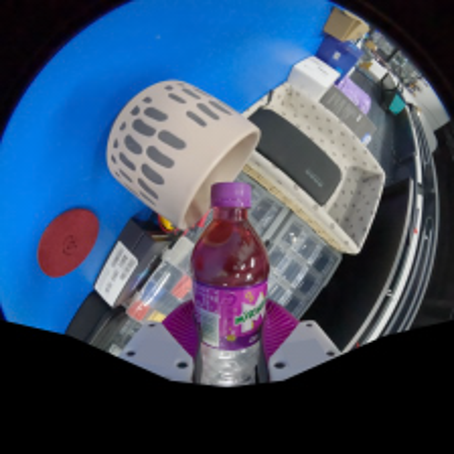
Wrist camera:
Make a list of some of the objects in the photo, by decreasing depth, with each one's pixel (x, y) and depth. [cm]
black box: [136, 252], 21.6 cm
beige perforated basket: [173, 140], 8.3 cm

